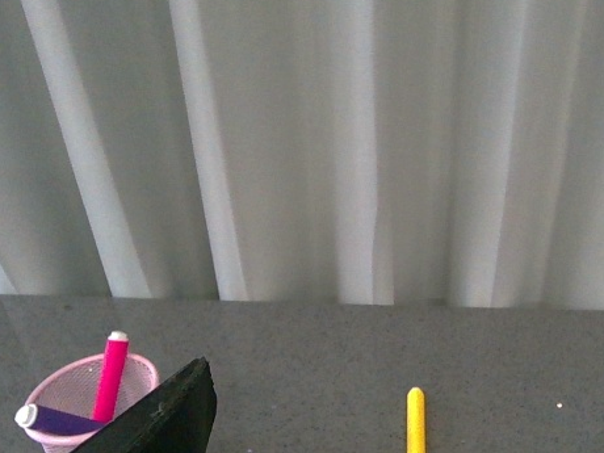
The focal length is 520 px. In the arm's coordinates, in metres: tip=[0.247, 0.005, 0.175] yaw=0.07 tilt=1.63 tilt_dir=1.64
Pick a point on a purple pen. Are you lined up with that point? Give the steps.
Purple pen: pixel (33, 416)
Spot straight below the gripper: below the picture
Offset right in the picture ≈ -0.235 m
Offset up in the picture ≈ 0.172 m
Picture right, in the arm's axes = (cos(yaw), sin(yaw)) = (cos(0.07), sin(0.07)) = (0.998, 0.070)
Picture up, in the arm's axes = (-sin(yaw), cos(yaw)) = (-0.070, 0.998)
Move = offset right * picture right + offset up * picture up = -0.235 * (0.998, 0.070) + 0.172 * (-0.070, 0.998) = (-0.247, 0.155) m
Goal = tip + move = (0.247, 0.005) + (-0.247, 0.155) = (0.000, 0.160) m
Distance to move = sqrt((-0.247)^2 + 0.155^2) = 0.292 m
Lined up (within 0.02 m)? 0.292 >= 0.02, so no
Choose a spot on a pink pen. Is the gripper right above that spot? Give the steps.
Pink pen: pixel (118, 342)
Spot straight below the gripper: below the picture
Offset right in the picture ≈ -0.209 m
Offset up in the picture ≈ 0.243 m
Picture right, in the arm's axes = (cos(yaw), sin(yaw)) = (cos(0.07), sin(0.07)) = (0.998, 0.070)
Picture up, in the arm's axes = (-sin(yaw), cos(yaw)) = (-0.070, 0.998)
Move = offset right * picture right + offset up * picture up = -0.209 * (0.998, 0.070) + 0.243 * (-0.070, 0.998) = (-0.226, 0.228) m
Goal = tip + move = (0.247, 0.005) + (-0.226, 0.228) = (0.021, 0.233) m
Distance to move = sqrt((-0.226)^2 + 0.228^2) = 0.321 m
Lined up (within 0.02 m)? 0.321 >= 0.02, so no
